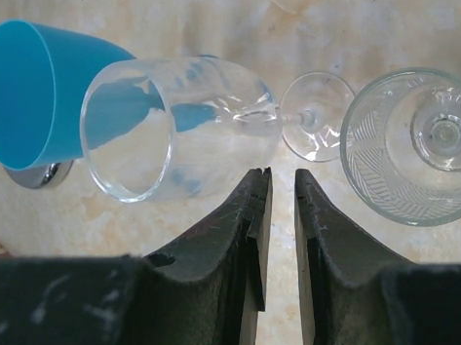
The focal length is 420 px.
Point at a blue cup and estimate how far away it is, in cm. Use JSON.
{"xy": [19, 111], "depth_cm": 26.6}
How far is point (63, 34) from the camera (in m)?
0.240
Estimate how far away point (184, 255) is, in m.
0.075
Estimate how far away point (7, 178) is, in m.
0.554
